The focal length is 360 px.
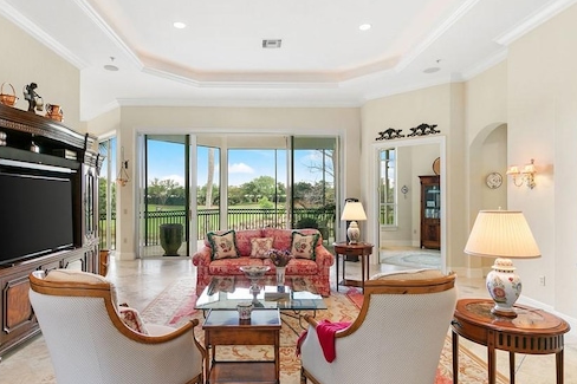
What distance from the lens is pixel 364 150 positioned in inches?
281

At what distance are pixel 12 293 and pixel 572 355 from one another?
15.9 ft

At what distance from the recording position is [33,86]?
3.52m

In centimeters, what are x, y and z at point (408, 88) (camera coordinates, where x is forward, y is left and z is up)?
(635, -207, 181)

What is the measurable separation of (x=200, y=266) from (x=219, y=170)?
332cm

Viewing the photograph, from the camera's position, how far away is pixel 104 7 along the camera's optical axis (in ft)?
12.9

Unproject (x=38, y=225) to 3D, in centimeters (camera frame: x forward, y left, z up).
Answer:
(347, 254, -33)

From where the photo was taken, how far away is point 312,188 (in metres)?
7.58

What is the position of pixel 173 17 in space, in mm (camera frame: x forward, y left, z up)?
(4130, 1364, 2060)

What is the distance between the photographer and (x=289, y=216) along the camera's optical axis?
7571mm

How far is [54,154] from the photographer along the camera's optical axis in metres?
4.06

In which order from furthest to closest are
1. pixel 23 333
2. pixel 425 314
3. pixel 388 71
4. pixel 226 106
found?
pixel 226 106
pixel 388 71
pixel 23 333
pixel 425 314

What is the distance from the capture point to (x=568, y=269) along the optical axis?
3713 mm

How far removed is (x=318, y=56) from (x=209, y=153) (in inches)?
127

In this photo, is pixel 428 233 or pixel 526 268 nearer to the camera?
pixel 526 268

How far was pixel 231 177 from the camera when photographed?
7.65 metres

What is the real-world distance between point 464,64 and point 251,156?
4179 millimetres

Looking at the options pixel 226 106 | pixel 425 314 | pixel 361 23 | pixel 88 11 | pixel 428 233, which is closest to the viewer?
pixel 425 314

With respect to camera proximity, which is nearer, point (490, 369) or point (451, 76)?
point (490, 369)

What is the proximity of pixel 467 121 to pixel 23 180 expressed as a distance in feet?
20.0

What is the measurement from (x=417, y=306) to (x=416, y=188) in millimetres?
8326

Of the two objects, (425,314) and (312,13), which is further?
(312,13)

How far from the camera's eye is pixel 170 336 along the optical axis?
203 centimetres
